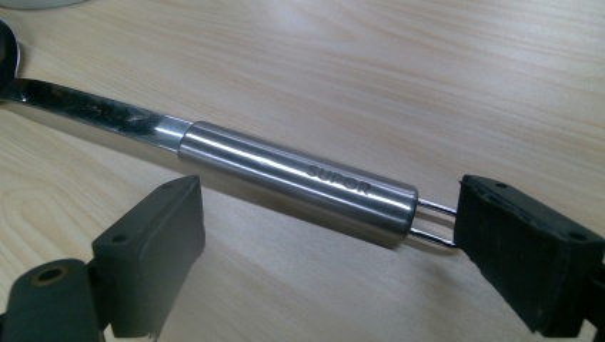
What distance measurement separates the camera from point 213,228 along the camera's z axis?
132mm

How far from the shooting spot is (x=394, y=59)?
167mm

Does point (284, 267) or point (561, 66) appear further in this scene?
point (561, 66)

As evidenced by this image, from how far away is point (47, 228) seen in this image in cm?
14.1

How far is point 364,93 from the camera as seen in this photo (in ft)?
0.519

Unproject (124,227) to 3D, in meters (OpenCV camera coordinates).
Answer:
(-0.039, 0.012, 0.068)

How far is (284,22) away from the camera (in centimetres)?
19.2

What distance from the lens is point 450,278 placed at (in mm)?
112

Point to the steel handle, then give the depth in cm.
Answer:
[298,177], 12.8 cm

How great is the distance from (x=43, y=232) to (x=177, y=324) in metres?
0.080

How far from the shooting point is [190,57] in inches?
7.36

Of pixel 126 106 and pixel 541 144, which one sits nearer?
pixel 541 144

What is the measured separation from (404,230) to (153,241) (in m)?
0.087

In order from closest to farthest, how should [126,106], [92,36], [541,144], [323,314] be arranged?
[323,314]
[541,144]
[126,106]
[92,36]

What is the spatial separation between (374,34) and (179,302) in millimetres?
167

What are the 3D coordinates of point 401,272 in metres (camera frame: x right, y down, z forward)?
(0.037, 0.038, 0.115)

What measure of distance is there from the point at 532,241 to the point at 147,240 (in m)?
0.084

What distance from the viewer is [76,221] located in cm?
14.1
